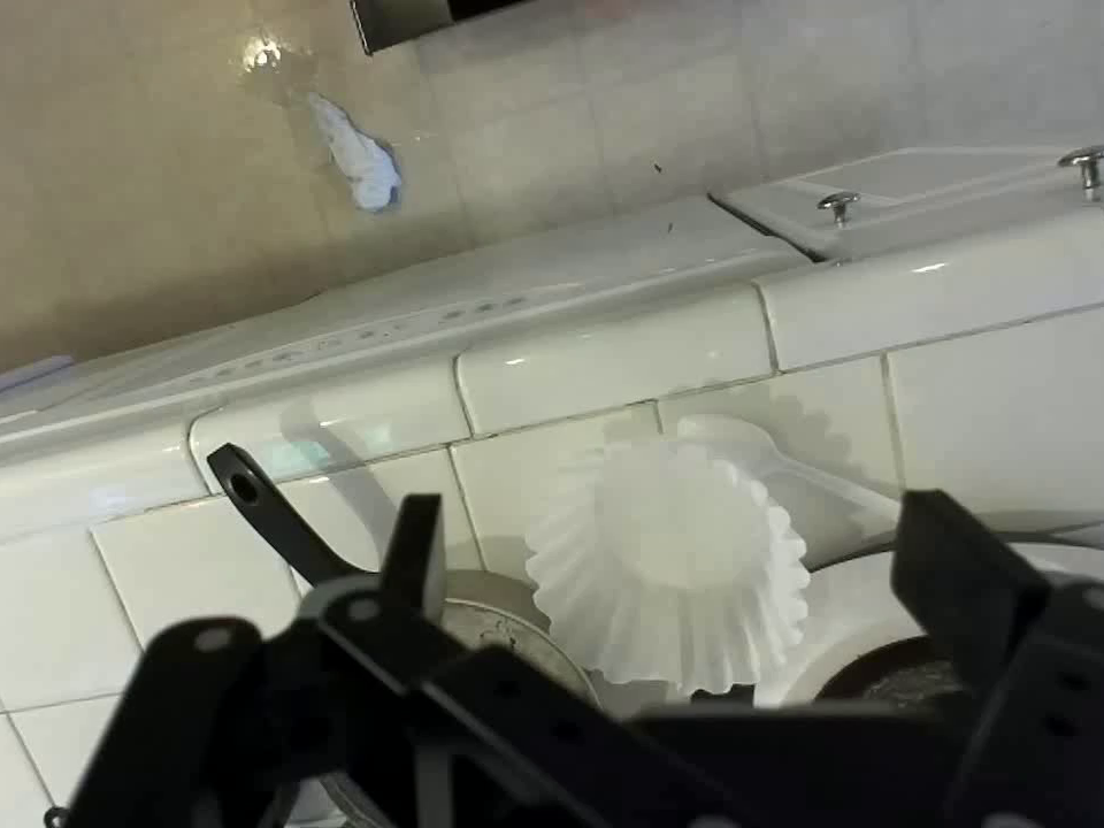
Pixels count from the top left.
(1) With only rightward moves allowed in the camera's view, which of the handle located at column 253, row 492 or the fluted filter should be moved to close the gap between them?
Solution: the handle
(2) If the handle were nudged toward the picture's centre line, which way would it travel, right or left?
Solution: right
